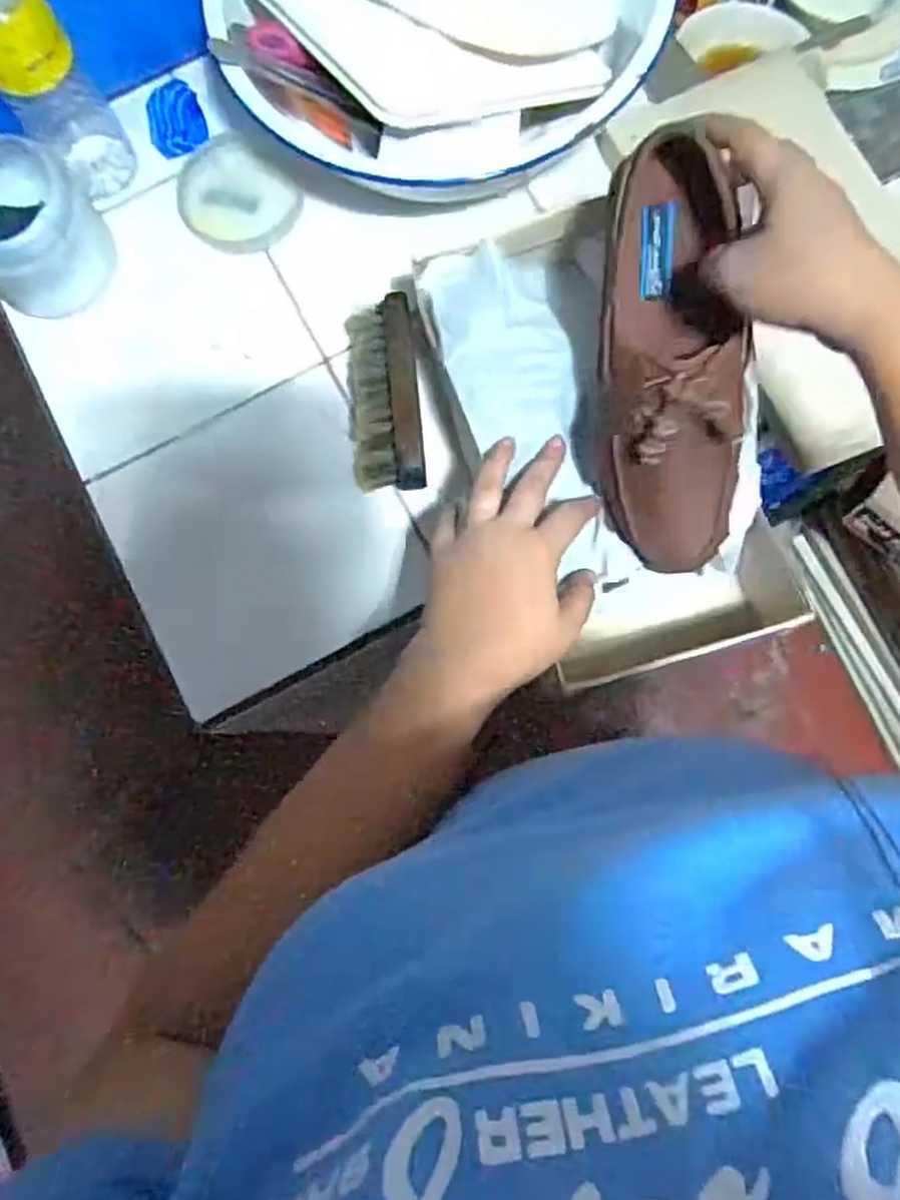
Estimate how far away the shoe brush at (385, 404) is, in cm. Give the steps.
Opposite edges: (388, 293), (404, 491)
Actual size across the view ≈ 14.0 cm
Size in pixels = √((404 − 388)² + (491 − 293)²) = 199 px
Focal length ≈ 780 px
Depth = focal length × actual size / size in pixels = 780 × 14.0 / 199 = 54.9 cm
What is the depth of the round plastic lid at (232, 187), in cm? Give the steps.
Opposite edges: (185, 163), (281, 237)
Actual size across the view ≈ 9.4 cm
Size in pixels = √((281 − 185)² + (237 − 163)²) = 121 px
Depth = focal length × actual size / size in pixels = 780 × 9.4 / 121 = 60.6 cm
